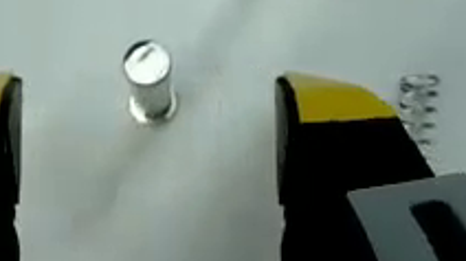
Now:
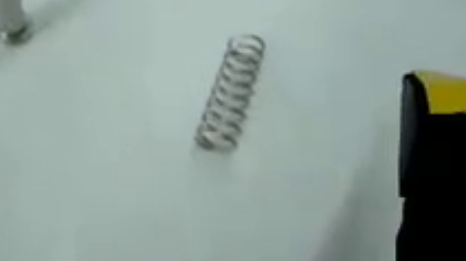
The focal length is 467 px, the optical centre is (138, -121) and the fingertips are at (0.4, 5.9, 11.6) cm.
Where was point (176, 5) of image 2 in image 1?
[337, 26]
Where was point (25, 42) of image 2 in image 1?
[172, 120]
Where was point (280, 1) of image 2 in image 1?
[444, 6]
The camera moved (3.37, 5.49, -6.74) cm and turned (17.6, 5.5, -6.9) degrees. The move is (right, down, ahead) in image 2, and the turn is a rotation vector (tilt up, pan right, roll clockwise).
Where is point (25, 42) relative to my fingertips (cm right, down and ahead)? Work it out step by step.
Same point in image 1: (172, 120)
Lens distortion: noticeable, but triangulation still works here
Corrected for the turn = (172, 120) rotated by (-17.6, -5.5, 6.9) degrees = (83, 345)
Parallax in y = 345 − 42 = 303 px
Pixels from centre = 345 − (-121) = 466 px
Depth = (focal length × move down − pixels from centre × move ahead) / parallax = (467 × 5.49 − 466 × (-6.74)) / 303 = (2563.83 − (-3140.84)) / 303 = 5704.67 / 303 = 18.8 cm
Right of the camera ≈ -4.9 cm
Down from the camera ≈ 7.1 cm
Offset = (right, down, depth) − fingertips = (-4.9, 7.1, 18.8) − (0.4, 5.9, 11.6) = (-5.3, 1.2, 7.2) cm
Between the fingers? no
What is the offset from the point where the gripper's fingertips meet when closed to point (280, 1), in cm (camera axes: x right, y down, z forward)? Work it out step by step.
Same point in image 1: (444, 6)
Lens distortion: too large to triangulate
Depth ≈ 21.5 cm
Right of the camera ≈ 6.9 cm
Down from the camera ≈ 6.0 cm
Offset = (right, down, depth) − fingertips = (6.9, 6.0, 21.5) − (0.4, 5.9, 11.6) = (6.5, 0.1, 9.9) cm
Between the fingers? no
